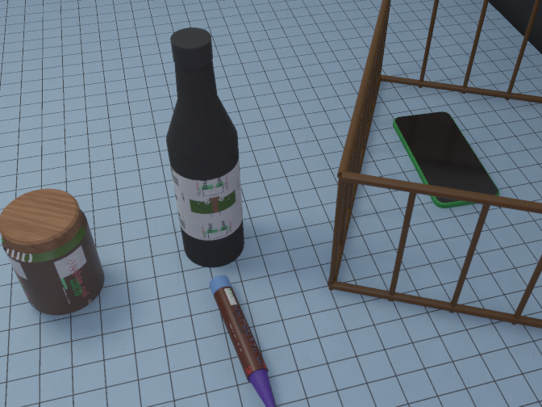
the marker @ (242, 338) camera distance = 52.8 centimeters
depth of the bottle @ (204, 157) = 50.8 centimeters
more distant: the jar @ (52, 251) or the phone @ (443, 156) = The phone
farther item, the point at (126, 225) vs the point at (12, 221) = The point at (126, 225)
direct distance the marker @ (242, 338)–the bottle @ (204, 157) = 15.6 centimeters
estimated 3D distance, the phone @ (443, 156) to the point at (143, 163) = 34.1 centimeters
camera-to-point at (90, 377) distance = 52.6 centimeters
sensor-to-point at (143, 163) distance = 71.4 centimeters
